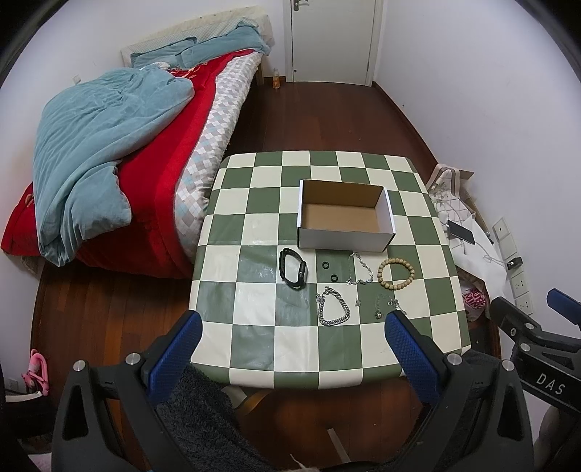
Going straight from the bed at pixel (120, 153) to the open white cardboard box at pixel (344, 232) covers 26.2 in.
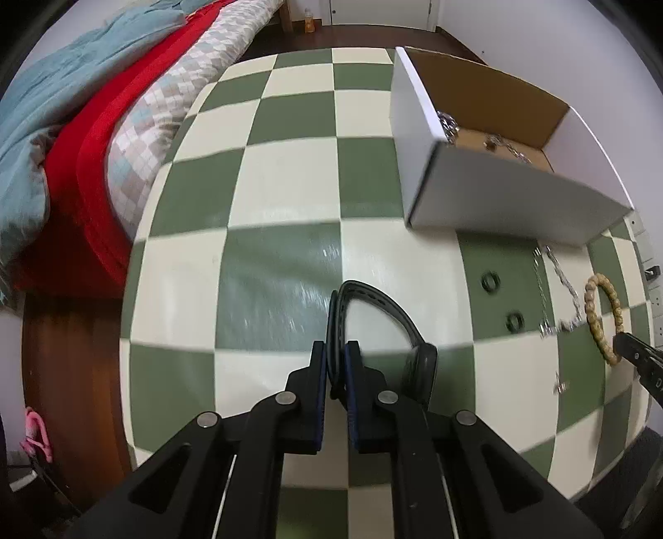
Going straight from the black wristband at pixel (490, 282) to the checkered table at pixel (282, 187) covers 5.9 in.
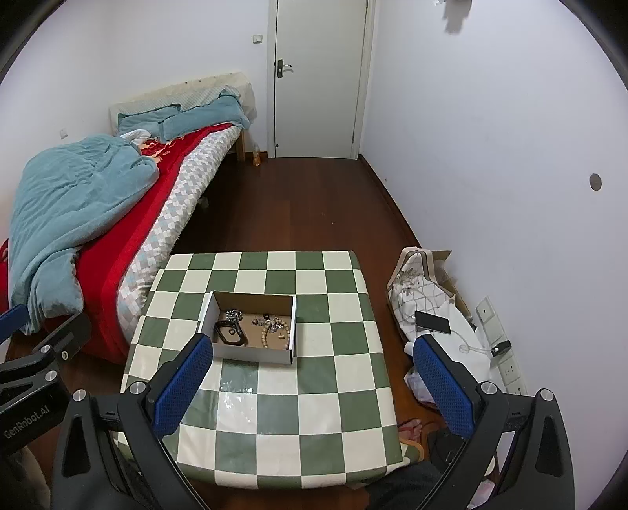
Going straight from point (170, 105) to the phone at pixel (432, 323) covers 101.3 in.
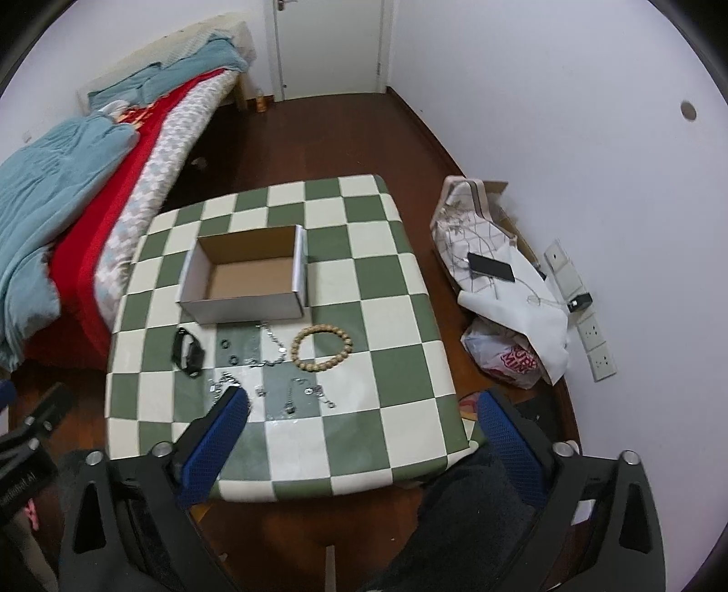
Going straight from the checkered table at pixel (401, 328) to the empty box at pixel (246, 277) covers 10.1 in.
